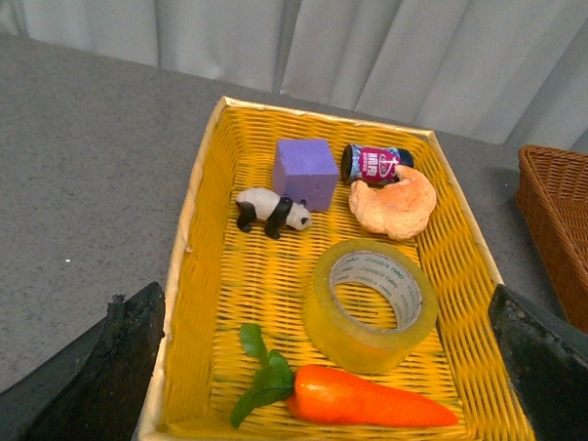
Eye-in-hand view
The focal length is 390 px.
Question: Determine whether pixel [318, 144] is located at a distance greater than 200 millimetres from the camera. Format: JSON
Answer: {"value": true}

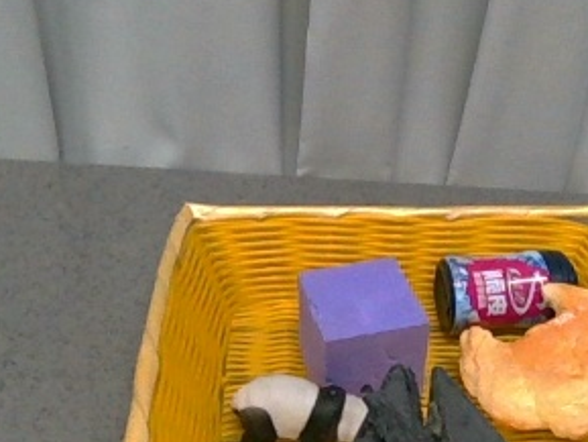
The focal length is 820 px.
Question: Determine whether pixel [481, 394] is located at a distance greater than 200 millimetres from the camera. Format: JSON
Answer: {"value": true}

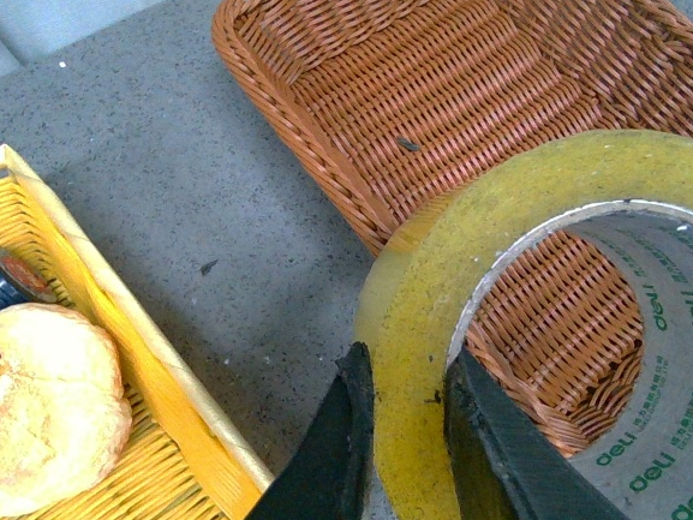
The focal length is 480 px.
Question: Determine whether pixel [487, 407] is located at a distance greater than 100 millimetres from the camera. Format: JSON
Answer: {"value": false}

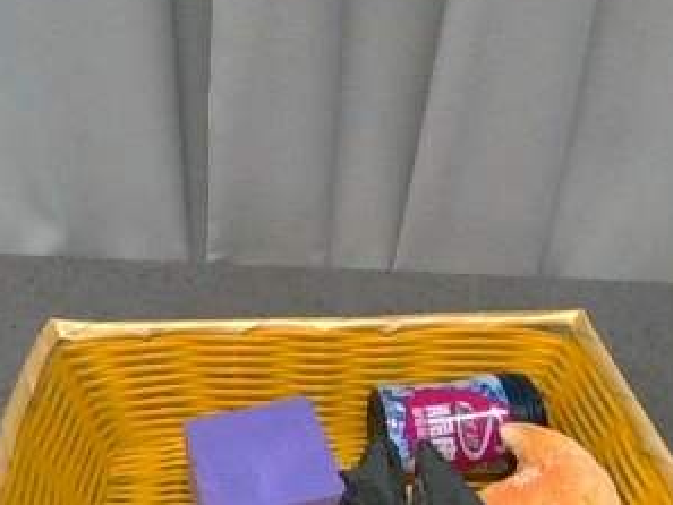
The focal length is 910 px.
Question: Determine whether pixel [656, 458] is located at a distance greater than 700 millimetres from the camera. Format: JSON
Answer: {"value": false}

